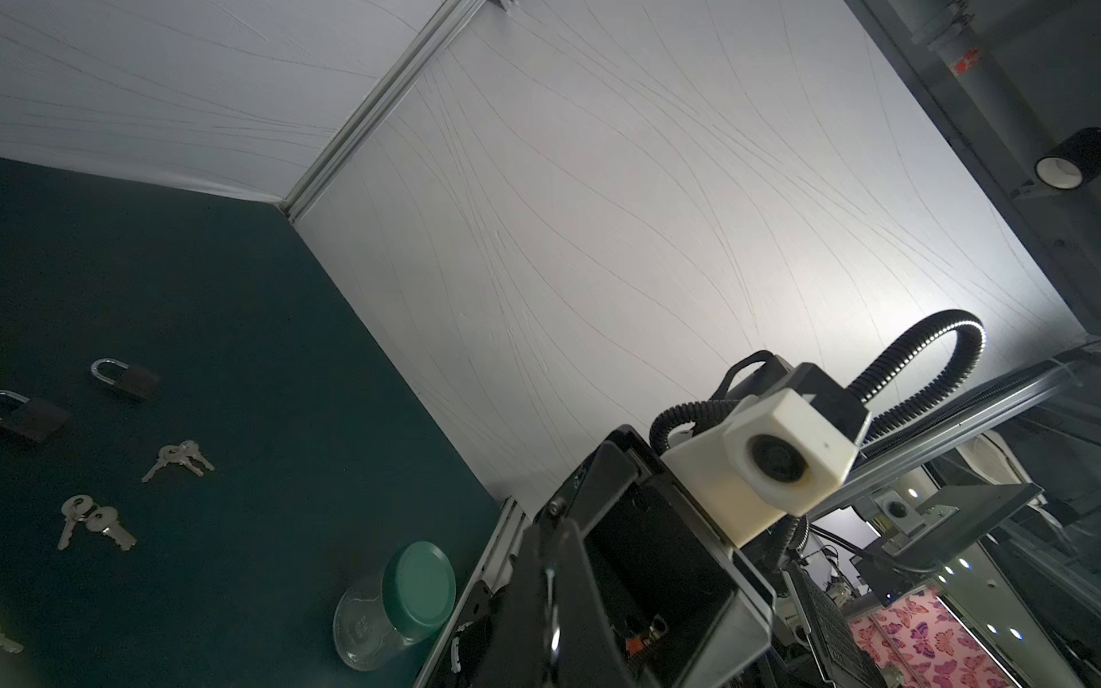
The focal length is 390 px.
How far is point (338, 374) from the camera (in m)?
0.632
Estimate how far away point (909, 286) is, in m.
0.612
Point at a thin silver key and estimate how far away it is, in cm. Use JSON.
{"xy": [101, 522], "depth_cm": 32.4}
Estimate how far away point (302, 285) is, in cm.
68.6
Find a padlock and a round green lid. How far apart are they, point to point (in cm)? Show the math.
Padlock: at (139, 380), depth: about 39.8 cm
Round green lid: at (418, 579), depth: about 40.1 cm
Gap in the image plane: about 34.6 cm
Depth gap = 40.1 - 39.8 = 0.3 cm
Total distance = sqrt(gap in the image plane^2 + depth gap^2) = sqrt(34.6^2 + 0.3^2) = 34.6 cm
